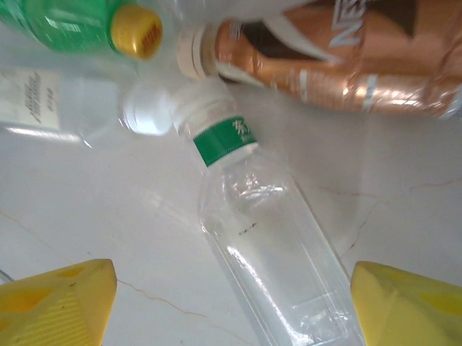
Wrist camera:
Which side of the brown bottle located at (x=372, y=55) is the midpoint between the brown bottle located at (x=372, y=55) and the yellow cap located at (x=137, y=25), right or left?
(A) right
(B) left
=> (B)
From the camera's angle, does the yellow cap located at (x=137, y=25) head right if it's pushed away from the brown bottle located at (x=372, y=55)?
(A) yes
(B) no
=> (B)
